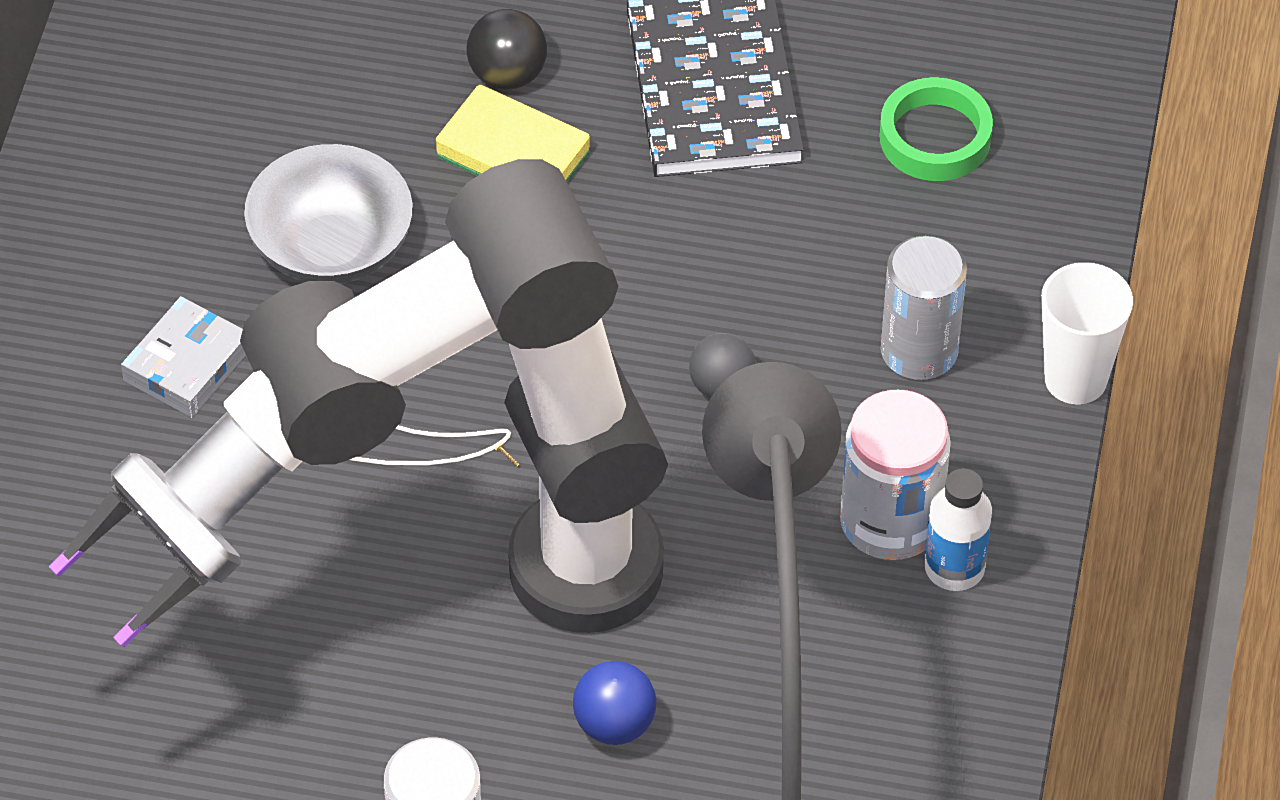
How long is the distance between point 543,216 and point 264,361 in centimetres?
27.2

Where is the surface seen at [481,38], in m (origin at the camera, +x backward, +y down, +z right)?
(-4.089, -0.317, -0.139)

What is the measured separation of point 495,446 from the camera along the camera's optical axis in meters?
3.90

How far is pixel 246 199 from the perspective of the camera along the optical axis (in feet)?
13.12

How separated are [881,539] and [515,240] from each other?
21.37 inches

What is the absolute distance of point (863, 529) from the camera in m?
3.81

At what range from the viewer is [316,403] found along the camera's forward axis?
138.27 inches

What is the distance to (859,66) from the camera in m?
4.16

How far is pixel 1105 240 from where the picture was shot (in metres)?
4.04

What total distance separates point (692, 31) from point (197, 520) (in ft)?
2.71

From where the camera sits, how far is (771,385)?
3.61 metres

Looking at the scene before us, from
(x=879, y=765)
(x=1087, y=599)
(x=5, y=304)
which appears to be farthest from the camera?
(x=1087, y=599)

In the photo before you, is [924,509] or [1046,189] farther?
[1046,189]

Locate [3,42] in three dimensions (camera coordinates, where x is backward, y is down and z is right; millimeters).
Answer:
(-4040, -310, -551)

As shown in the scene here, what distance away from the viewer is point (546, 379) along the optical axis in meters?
3.54

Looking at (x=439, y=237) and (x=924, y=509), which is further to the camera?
(x=439, y=237)

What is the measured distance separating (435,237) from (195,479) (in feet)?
1.80
